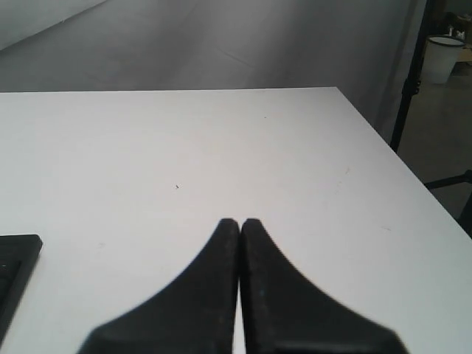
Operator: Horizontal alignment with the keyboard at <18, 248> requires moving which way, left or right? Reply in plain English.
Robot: From the hand's current position, the keyboard at <18, 248> is to the left.
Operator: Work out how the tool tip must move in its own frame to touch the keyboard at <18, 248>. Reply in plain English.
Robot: Using the gripper's own axes, the move from the fingertips to the keyboard at <18, 248> is 17.9cm left, 9.9cm down and 16.1cm forward.
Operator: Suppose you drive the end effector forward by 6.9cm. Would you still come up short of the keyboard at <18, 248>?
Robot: Yes.
